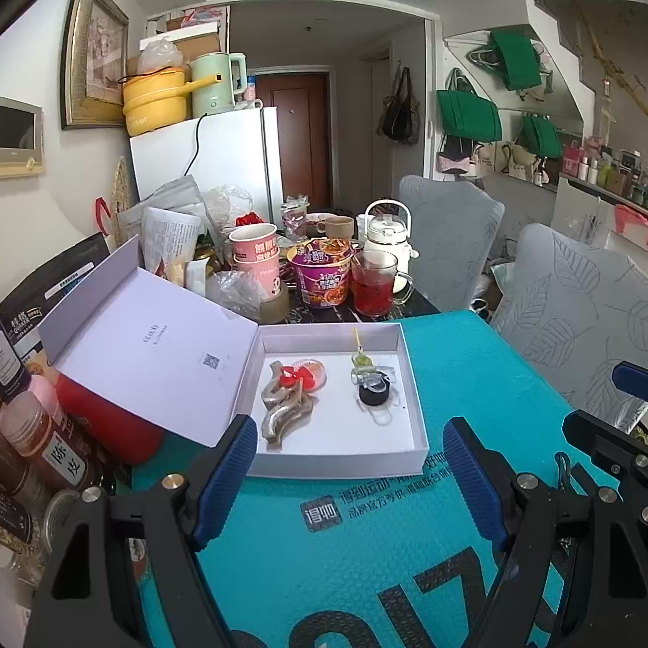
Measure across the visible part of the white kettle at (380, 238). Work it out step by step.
Actual size ≈ 9.6 cm
Opposite edges: (364, 242), (410, 233)
Size in the image = √((410 − 364)² + (242 − 233)²) = 47 px
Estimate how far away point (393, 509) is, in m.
0.293
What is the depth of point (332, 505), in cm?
29.9
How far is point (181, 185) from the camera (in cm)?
49.2
